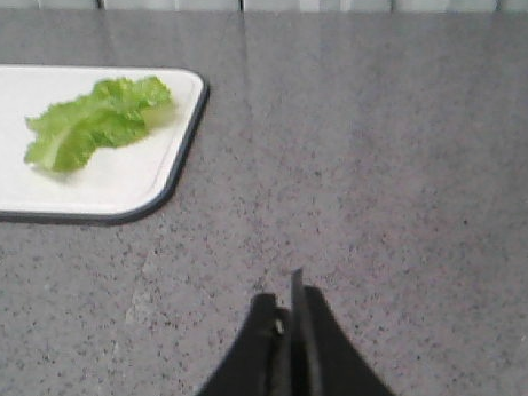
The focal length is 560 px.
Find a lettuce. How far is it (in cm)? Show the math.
Pixel: (123, 108)
Edge pixels: (25, 155), (167, 88)
Apparent span = √((167 − 25)² + (155 − 88)²) = 157 px
True span ≈ 14.0 cm
Depth = focal length × true span / apparent span = 560 × 14.0 / 157 = 49.9 cm
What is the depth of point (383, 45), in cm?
66.9
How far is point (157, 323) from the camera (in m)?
0.364
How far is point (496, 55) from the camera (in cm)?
63.8
